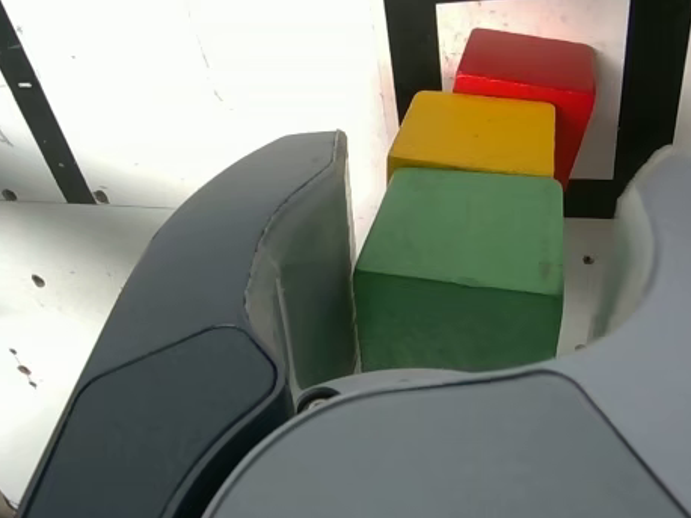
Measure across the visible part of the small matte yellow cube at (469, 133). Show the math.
Actual span ≈ 4.0 cm
Edge pixels: (399, 133), (554, 133)
Span in pixels = 554 - 399 = 155 px
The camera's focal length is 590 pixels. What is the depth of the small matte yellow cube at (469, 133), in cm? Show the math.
Distance = focal length · actual span / span in pixels = 590 · 4.0 / 155 = 15.2 cm
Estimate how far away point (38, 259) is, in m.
0.355
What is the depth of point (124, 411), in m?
0.066
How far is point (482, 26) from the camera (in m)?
0.201
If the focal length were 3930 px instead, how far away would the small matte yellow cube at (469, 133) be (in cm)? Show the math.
Distance = focal length · actual span / span in pixels = 3930 · 4.0 / 155 = 101.4 cm
